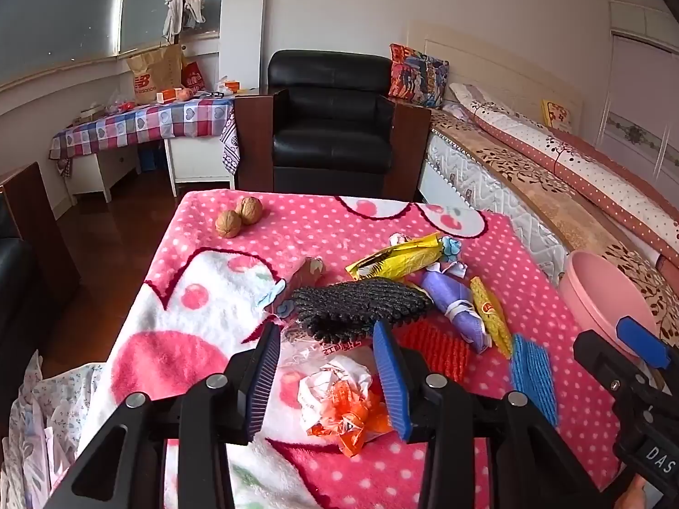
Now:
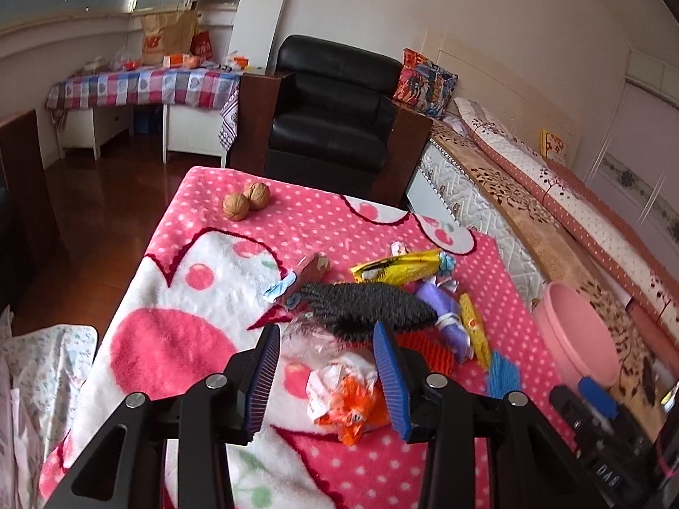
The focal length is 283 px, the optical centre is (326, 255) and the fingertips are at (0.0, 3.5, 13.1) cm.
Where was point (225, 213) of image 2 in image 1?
[218, 232]
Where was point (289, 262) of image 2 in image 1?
[284, 271]
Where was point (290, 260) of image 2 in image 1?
[285, 269]
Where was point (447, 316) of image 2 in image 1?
[457, 304]
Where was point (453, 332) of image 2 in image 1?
[464, 320]
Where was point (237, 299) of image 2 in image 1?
[231, 314]
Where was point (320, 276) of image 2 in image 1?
[314, 280]
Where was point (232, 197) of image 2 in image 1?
[223, 215]
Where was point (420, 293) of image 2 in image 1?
[425, 283]
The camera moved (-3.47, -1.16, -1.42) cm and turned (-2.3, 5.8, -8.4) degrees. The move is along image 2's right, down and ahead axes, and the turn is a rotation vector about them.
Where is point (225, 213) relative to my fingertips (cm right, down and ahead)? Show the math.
In image 1: (218, 232)
Lens distortion: small
Without the rotation = (218, 232) rotated by (2.3, -5.8, 8.4) degrees = (189, 201)
Shift in x = 189 - 225 = -36 px
Pixels from centre = 189 - 326 = -137 px
Depth = (focal length * move right - pixels from centre * move ahead) / shift = (283 * (-3.47) - (-137) * (-1.42)) / (-36) = (-982.01 - 194.54) / (-36) = -1176.55 / (-36) = 32.7 cm
Right of the camera: about -12.4 cm
Down from the camera: about -5.1 cm
Offset = (right, down, depth) - fingertips = (-12.4, -5.1, 32.7) - (0.0, 3.5, 13.1) = (-12.4, -8.6, 19.6) cm
Between the fingers? no
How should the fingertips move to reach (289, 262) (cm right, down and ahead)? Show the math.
In image 1: (284, 271)
Lens distortion: small
Without the rotation = (284, 271) rotated by (2.3, -5.8, 8.4) degrees = (253, 251)
Shift in x = 253 - 289 = -36 px
Pixels from centre = 253 - 326 = -73 px
Depth = (focal length * move right - pixels from centre * move ahead) / shift = (283 * (-3.47) - (-73) * (-1.42)) / (-36) = (-982.01 - 103.66) / (-36) = -1085.67 / (-36) = 30.2 cm
Right of the camera = (x - centre x) * depth / focal length = (289 - 326) * 30.2 / 283 = -3.9 cm
Down from the camera = (y - centre y) * depth / focal length = (262 - 255) * 30.2 / 283 = 0.7 cm
Offset = (right, down, depth) - fingertips = (-3.9, 0.7, 30.2) - (0.0, 3.5, 13.1) = (-3.9, -2.8, 17.1) cm
Between the fingers? no
